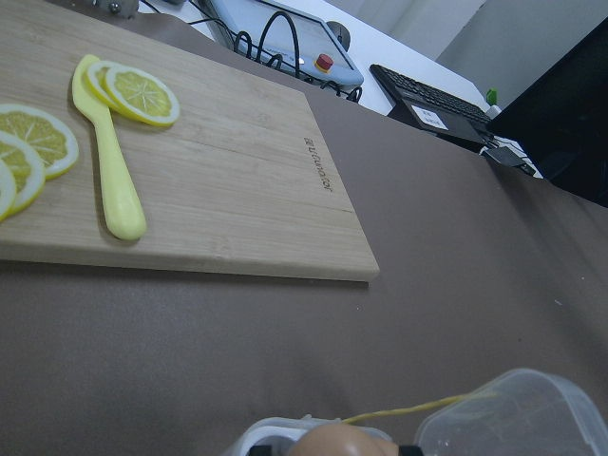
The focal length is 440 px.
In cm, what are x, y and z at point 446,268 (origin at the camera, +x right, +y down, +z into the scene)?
(14.8, 3.9, 46.0)

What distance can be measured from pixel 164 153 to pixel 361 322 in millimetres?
192

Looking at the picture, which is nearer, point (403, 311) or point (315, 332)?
point (315, 332)

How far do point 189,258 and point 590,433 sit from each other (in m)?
0.216

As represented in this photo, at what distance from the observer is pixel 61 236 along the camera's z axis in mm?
232

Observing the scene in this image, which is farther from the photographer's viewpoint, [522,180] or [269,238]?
[522,180]

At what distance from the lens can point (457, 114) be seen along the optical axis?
3.614ft

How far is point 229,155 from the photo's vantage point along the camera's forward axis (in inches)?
13.90

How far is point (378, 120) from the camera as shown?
1.992ft

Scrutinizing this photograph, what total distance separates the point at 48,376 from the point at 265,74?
39.9 centimetres

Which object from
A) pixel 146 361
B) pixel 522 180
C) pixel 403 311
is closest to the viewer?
pixel 146 361

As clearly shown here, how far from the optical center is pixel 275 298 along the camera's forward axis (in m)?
0.308

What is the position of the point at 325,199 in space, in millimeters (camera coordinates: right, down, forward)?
(18, -28, 388)

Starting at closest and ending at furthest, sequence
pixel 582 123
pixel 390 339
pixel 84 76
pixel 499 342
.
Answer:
pixel 84 76 < pixel 390 339 < pixel 499 342 < pixel 582 123

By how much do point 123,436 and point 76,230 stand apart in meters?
0.109

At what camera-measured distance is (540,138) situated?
0.877 meters

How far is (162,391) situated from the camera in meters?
0.228

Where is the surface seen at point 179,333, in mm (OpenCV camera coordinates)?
(-72, 59, 253)

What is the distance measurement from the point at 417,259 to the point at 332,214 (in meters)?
0.116

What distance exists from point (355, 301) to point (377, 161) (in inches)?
9.01

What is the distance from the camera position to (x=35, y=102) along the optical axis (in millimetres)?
280

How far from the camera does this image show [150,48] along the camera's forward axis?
386 mm
